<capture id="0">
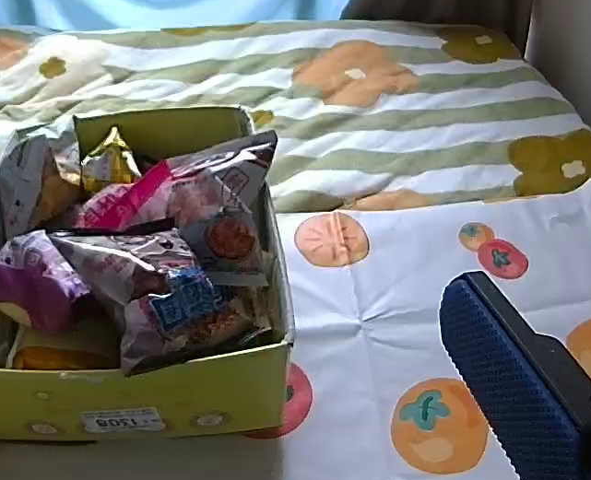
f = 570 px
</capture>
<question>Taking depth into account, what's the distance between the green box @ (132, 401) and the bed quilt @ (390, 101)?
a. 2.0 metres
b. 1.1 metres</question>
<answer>b</answer>
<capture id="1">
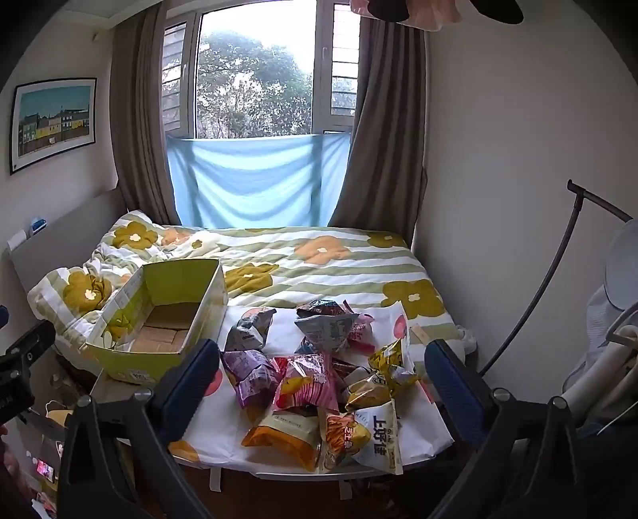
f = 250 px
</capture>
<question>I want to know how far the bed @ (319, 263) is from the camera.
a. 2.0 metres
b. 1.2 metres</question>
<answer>b</answer>
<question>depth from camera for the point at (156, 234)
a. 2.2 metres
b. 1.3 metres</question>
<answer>b</answer>
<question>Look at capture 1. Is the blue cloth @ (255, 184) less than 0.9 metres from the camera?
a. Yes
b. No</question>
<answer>b</answer>
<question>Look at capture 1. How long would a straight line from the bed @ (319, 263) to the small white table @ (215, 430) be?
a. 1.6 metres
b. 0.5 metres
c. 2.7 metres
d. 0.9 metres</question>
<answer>d</answer>
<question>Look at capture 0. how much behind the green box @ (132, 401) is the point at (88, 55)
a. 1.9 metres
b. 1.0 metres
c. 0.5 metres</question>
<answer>b</answer>
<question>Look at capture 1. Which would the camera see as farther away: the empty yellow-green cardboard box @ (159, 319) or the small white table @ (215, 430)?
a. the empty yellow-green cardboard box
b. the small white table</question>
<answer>a</answer>
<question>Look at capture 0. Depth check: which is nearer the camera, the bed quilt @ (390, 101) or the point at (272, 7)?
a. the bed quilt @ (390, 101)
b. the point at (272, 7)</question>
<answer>a</answer>
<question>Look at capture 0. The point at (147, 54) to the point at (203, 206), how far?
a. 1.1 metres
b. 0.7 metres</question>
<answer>a</answer>
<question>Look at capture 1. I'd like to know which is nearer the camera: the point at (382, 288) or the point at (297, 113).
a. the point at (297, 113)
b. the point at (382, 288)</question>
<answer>b</answer>
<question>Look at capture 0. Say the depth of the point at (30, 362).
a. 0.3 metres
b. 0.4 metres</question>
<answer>b</answer>
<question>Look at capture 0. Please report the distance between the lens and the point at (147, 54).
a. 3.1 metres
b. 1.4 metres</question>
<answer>b</answer>
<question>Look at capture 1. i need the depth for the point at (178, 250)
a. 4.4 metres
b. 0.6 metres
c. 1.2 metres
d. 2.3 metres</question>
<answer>c</answer>
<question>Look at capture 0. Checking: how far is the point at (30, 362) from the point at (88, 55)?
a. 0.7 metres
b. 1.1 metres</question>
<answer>b</answer>
